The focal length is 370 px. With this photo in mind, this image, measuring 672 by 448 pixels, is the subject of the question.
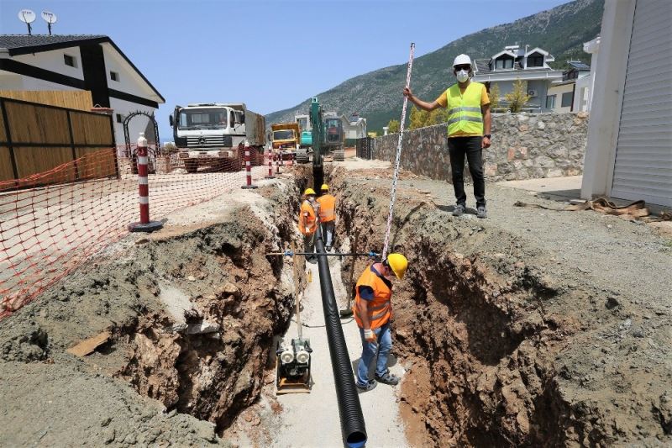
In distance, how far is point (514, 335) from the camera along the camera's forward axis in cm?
348

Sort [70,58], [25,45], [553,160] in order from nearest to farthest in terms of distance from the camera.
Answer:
[553,160], [25,45], [70,58]

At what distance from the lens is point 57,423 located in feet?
6.67

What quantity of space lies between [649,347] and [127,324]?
3869 millimetres

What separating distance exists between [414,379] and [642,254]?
307 centimetres

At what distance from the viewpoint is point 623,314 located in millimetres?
2701

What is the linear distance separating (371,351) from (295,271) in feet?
6.00

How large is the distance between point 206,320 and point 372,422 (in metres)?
2.47

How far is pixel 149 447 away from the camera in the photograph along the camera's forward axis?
2.08 metres

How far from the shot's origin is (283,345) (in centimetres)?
596

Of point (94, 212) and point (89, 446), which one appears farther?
point (94, 212)

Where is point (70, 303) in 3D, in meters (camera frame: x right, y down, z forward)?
(-2.18, 0.65, 3.06)

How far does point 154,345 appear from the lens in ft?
11.0

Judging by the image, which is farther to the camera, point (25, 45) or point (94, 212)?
point (25, 45)

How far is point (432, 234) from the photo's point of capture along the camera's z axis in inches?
216

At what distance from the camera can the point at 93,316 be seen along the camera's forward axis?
304 centimetres

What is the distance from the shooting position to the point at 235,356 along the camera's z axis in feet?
14.9

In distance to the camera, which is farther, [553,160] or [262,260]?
[553,160]

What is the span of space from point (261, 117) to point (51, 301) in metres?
20.5

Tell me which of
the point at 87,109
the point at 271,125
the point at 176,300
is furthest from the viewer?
the point at 271,125

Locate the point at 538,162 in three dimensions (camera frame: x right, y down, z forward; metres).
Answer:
(5.06, -1.53, 9.30)

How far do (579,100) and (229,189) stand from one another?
83.3 feet

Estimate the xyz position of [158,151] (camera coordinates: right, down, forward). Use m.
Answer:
(-8.21, -3.34, 17.23)
